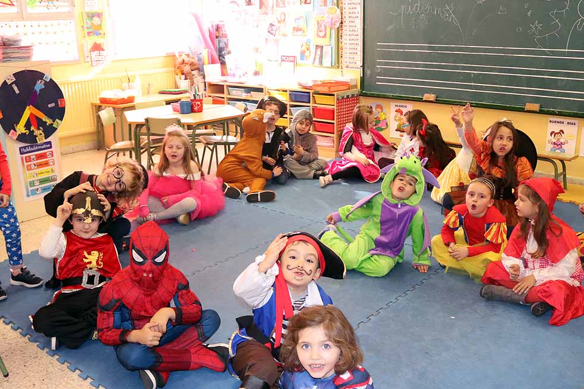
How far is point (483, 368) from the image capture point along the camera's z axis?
295 cm

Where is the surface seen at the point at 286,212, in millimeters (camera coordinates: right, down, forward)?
(-51, 165, 5283)

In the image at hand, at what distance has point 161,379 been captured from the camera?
2831mm

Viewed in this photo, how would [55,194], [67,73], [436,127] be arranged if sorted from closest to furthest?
[55,194], [436,127], [67,73]

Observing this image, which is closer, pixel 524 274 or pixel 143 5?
pixel 524 274

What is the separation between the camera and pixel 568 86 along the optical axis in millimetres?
5700

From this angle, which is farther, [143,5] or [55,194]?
[143,5]

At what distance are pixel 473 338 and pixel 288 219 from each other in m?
2.21

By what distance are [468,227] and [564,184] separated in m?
2.25

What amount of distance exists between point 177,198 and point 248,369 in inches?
107

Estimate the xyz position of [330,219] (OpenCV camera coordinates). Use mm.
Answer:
(272, 178, 4193)

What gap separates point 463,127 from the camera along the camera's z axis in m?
4.82

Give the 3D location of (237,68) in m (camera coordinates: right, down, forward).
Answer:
(-0.78, -1.81, 8.56)

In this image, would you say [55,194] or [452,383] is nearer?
[452,383]

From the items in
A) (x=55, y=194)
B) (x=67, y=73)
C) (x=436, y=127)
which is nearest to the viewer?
(x=55, y=194)

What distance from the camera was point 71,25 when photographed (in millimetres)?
7575

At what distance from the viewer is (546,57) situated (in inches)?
227

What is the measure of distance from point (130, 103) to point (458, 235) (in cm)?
478

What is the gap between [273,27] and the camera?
803 centimetres

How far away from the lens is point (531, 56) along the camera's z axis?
5.86 meters

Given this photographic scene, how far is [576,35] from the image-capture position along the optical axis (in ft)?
18.2

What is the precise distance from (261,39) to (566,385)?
21.2 ft

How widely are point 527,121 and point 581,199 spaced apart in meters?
1.07
